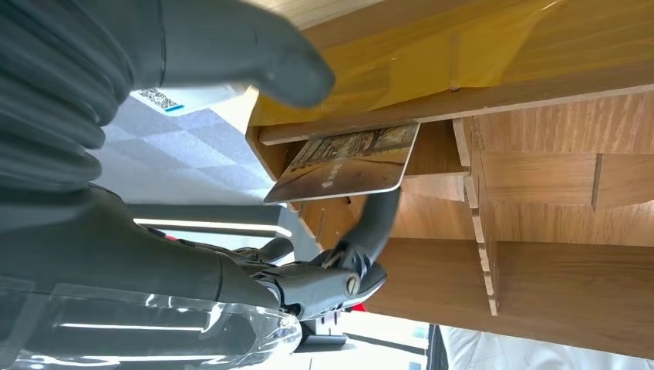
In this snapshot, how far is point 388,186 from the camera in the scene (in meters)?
0.10

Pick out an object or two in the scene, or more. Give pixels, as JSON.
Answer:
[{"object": "card", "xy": [347, 162]}]

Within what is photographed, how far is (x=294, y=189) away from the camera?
12.1 cm

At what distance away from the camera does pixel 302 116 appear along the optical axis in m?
0.15
